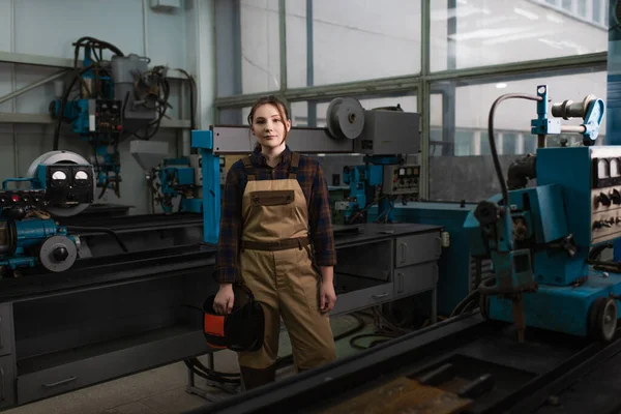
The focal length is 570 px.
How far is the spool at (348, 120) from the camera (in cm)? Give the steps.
Edge pixels: (345, 97), (345, 139)
True size ≈ 22.9 cm
Size in the image = 139 − 97 = 42 px
Depth = focal length × true size / size in the image = 570 × 22.9 / 42 = 310.8 cm
